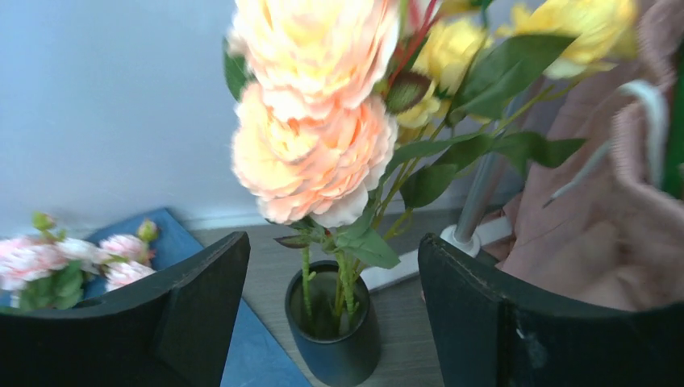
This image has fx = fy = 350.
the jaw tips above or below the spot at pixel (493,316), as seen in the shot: above
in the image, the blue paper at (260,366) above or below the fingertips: below
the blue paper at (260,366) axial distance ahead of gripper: 4 cm
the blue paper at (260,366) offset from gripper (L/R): left 10 cm
